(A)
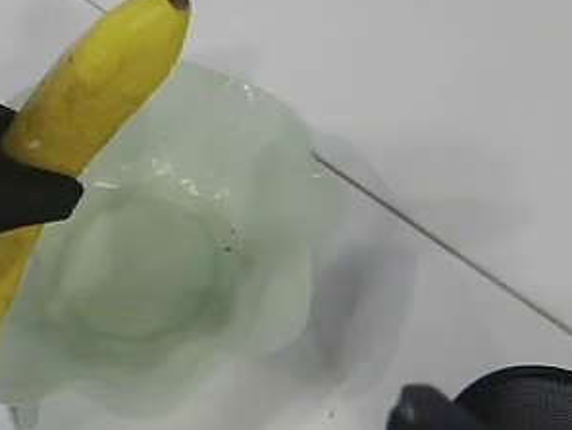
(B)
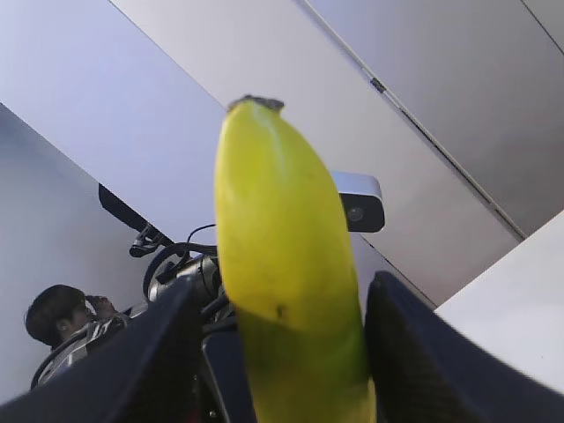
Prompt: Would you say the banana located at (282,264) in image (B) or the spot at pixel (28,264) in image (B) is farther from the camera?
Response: The spot at pixel (28,264) in image (B).

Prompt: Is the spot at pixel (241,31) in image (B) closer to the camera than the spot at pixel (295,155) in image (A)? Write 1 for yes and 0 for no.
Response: 0

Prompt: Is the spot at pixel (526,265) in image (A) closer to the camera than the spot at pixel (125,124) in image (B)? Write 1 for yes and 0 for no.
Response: 1

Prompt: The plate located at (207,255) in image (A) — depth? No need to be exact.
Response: About 53 cm.

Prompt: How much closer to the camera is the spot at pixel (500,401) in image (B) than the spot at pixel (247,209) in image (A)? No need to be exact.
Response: 47 cm.

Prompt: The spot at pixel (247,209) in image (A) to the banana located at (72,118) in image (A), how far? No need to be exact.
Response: About 20 cm.

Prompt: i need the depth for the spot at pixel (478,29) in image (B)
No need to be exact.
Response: About 110 cm.

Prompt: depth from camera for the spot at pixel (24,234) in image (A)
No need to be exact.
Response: About 37 cm.

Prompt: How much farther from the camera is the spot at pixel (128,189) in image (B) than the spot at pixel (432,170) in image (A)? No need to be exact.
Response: 61 cm.

